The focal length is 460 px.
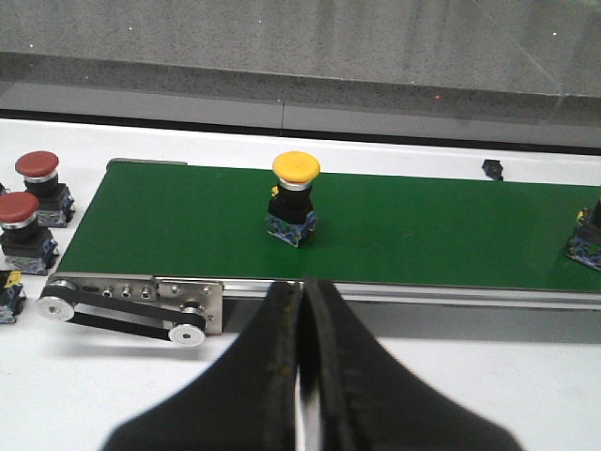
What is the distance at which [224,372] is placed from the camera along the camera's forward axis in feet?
0.243

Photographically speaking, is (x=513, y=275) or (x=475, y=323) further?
(x=475, y=323)

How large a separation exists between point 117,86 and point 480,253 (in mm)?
489

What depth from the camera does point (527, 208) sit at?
0.461m

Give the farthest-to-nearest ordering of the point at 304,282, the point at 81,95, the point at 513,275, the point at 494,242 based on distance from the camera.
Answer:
the point at 81,95 > the point at 494,242 > the point at 513,275 > the point at 304,282

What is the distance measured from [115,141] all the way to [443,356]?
0.477 metres

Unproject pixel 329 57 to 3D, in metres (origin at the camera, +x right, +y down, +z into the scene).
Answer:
(0.039, -0.207, 0.650)

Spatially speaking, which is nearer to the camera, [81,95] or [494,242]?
[494,242]

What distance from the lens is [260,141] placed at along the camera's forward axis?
2.102 feet

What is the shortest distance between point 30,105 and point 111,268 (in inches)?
15.56

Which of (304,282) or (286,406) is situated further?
(304,282)

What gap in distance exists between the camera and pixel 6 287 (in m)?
0.378

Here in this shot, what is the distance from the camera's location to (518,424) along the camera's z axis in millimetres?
363

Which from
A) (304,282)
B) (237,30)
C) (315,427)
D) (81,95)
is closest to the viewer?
(315,427)

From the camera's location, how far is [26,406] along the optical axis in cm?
34.0

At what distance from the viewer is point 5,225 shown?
39.1 centimetres

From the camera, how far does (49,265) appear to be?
43.8 cm

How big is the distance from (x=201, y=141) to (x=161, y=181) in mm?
192

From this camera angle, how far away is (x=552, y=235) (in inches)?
17.03

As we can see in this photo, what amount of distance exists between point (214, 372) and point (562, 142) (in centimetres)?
72.3

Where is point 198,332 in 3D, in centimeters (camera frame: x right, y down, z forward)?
(-8.0, 9.9, 35.8)

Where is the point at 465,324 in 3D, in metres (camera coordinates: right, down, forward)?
(0.153, 0.112, 0.432)

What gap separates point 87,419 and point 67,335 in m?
0.079
